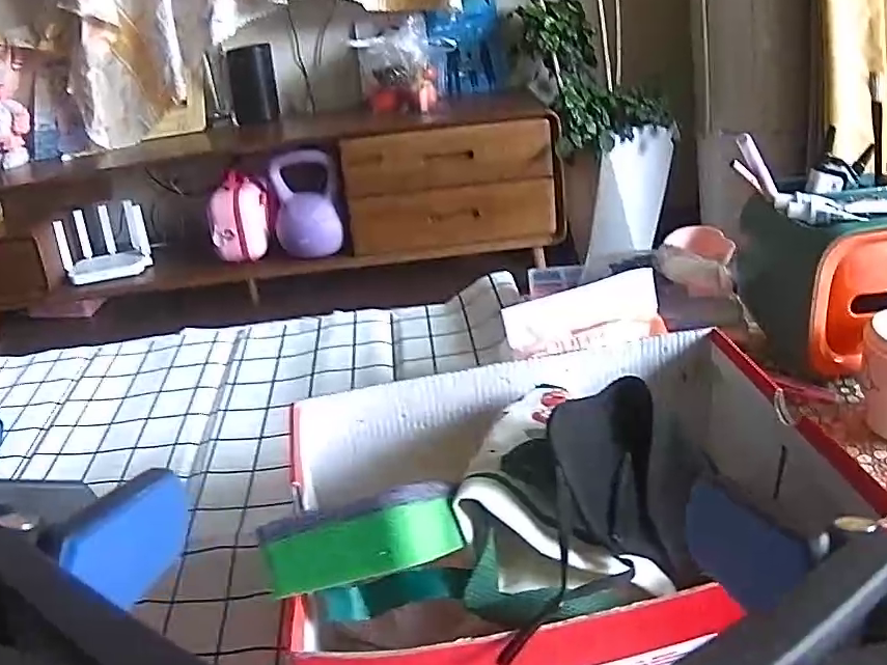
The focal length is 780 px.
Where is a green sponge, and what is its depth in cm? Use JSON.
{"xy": [396, 529], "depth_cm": 26.4}
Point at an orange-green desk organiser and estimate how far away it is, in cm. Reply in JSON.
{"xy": [811, 285], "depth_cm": 51.8}
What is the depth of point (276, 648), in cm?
39.0
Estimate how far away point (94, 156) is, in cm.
187.1
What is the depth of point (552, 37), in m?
1.758
